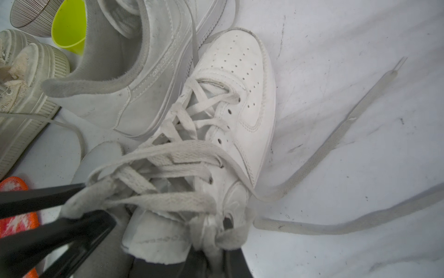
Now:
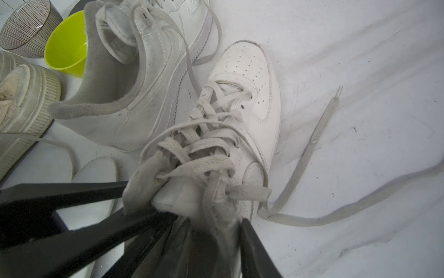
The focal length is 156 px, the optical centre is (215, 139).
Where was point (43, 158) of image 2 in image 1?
[54, 140]
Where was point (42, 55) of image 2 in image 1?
[49, 33]
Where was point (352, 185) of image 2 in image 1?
[393, 189]
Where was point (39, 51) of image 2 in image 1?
[46, 28]
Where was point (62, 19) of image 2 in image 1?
out of view
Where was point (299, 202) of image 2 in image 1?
[323, 204]
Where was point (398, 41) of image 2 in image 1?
out of view
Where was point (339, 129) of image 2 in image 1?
[380, 120]
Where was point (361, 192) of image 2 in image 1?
[404, 197]
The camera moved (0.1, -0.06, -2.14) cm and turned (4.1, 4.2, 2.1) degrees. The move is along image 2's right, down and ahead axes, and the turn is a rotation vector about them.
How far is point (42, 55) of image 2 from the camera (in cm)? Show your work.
In image 1: (49, 33)
Lens distortion: small, but non-square pixels can throw off triangulation
Estimated depth ≈ 30.4 cm
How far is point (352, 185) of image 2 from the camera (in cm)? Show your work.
In image 1: (393, 189)
Lens distortion: small
Corrected for the turn = (393, 189) rotated by (-4.1, -4.2, -2.1) degrees = (374, 191)
Parallax in x = 374 - 352 = 22 px
Pixels from centre = 374 - 215 = 159 px
Depth = (focal length × move right - pixels from centre × move ahead) / parallax = (156 × 0.1 - 159 × (-2.14)) / 22 = (15.6 - (-340.26)) / 22 = 355.86 / 22 = 16.2 cm
